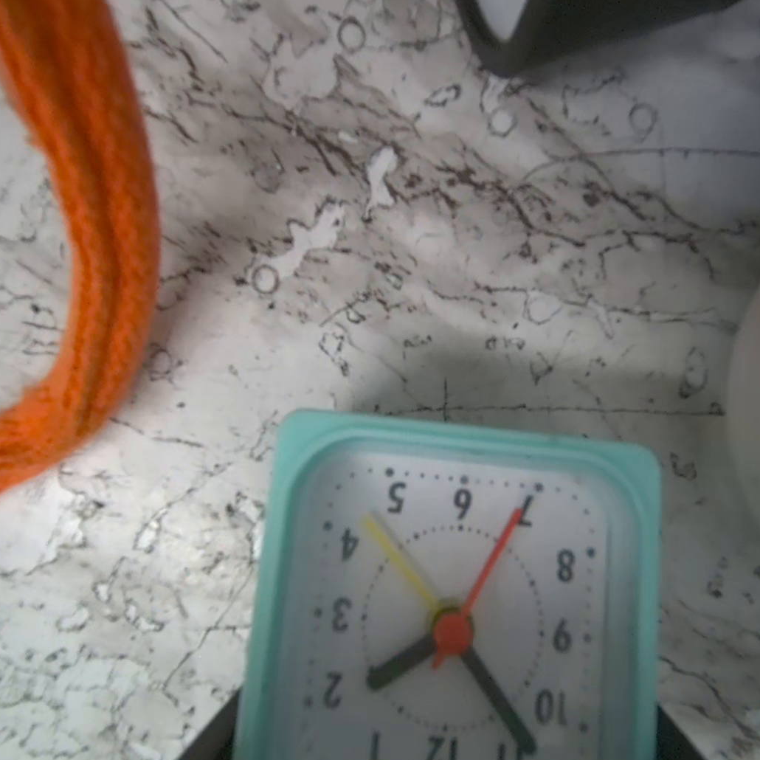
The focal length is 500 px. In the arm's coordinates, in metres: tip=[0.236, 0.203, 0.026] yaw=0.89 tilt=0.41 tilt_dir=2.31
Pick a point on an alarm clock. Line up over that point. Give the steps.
Alarm clock: at (443, 642)
Where the gripper would land: (449, 709)
Error right in the picture ≈ -0.002 m
Error up in the picture ≈ 0.020 m
Picture right, in the arm's axes = (cos(yaw), sin(yaw)) = (cos(0.89), sin(0.89)) = (0.629, 0.777)
Picture up, in the arm's axes = (-sin(yaw), cos(yaw)) = (-0.777, 0.629)
Move = error right × picture right + error up × picture up = -0.002 × (0.629, 0.777) + 0.020 × (-0.777, 0.629) = (-0.017, 0.011) m
Target = tip + move = (0.236, 0.203) + (-0.017, 0.011) = (0.219, 0.214) m
Distance to move = √((-0.017)² + 0.011²) = 0.02025 m
Lined up already (within 0.02 m)? 0.02025 ≥ 0.02, so no
